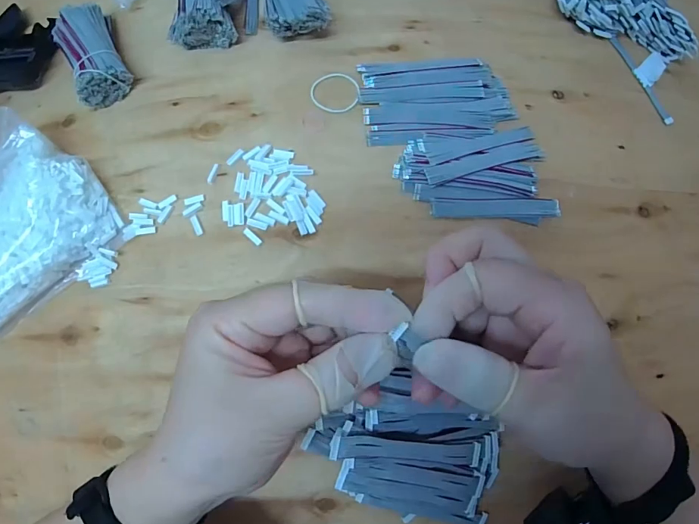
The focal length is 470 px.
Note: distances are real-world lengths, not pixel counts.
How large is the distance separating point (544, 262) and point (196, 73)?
268 millimetres

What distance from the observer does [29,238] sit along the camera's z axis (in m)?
0.247

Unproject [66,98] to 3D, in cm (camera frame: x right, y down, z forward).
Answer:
(-21.3, -14.0, 30.5)

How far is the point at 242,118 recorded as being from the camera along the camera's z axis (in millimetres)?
302

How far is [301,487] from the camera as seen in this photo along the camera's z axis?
263mm

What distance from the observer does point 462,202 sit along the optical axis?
284 millimetres

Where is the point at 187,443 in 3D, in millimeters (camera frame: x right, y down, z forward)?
(-61, 72, 164)

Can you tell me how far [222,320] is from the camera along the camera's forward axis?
0.173 m

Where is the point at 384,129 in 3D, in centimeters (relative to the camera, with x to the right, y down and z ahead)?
(2.6, -8.5, 29.6)

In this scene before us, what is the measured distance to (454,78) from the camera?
0.984ft

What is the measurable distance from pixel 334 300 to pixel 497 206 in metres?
0.160

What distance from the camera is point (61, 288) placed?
0.272 metres

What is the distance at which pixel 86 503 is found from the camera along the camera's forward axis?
171 mm

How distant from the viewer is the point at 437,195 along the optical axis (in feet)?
0.934

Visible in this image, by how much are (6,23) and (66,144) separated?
0.561 ft

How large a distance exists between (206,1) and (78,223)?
0.179m
